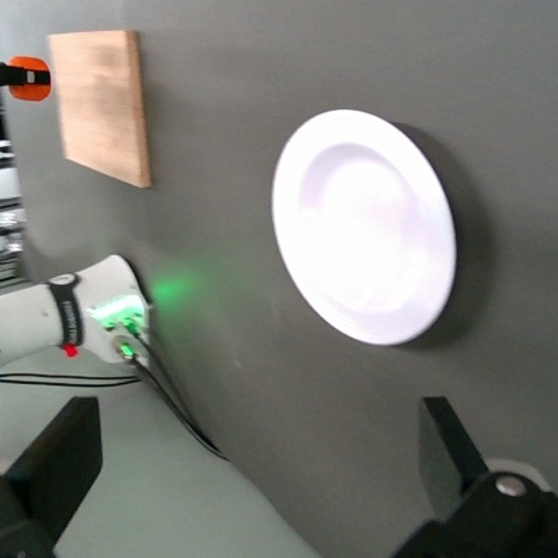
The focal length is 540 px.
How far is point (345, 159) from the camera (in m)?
0.51
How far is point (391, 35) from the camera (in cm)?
45.6
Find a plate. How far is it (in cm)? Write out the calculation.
Position in the image: (365, 226)
Edge pixels: (317, 117), (412, 340)
Apparent size = sqrt((412 - 317)^2 + (340 - 117)^2) = 242 px
True size: about 21.5 cm
Distance = focal length * true size / apparent size = 540 * 21.5 / 242 = 48.0 cm
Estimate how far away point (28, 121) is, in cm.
126.9
